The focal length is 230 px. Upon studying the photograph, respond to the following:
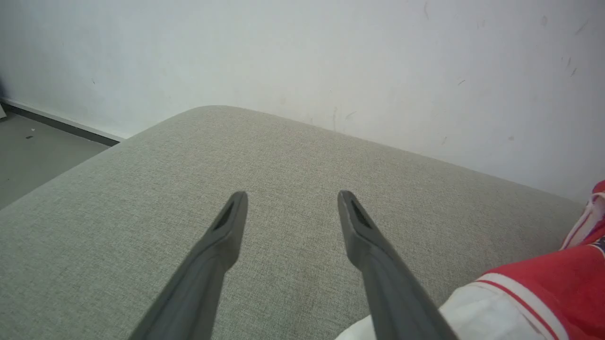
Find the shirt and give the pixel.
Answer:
(510, 297)

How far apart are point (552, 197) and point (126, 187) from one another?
2.050 feet

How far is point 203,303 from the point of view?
0.06 metres

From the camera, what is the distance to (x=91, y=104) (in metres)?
0.85

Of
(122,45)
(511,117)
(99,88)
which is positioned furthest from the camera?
(99,88)

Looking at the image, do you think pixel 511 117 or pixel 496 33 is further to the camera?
pixel 511 117

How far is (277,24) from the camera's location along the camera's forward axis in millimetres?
518

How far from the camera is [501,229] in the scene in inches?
10.35

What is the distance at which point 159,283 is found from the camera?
177mm

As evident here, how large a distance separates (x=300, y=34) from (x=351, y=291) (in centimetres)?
51.3

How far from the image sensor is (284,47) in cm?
54.0

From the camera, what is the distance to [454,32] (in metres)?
0.43

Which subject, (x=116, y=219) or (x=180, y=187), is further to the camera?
(x=180, y=187)

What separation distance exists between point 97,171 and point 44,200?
0.187 ft

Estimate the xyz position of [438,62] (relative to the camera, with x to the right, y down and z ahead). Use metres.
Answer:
(0.278, -0.206, 0.463)

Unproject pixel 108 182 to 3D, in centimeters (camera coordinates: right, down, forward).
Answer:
(-21.9, 2.0, 26.1)

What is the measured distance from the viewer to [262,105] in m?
0.64

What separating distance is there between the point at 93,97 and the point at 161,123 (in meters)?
0.68
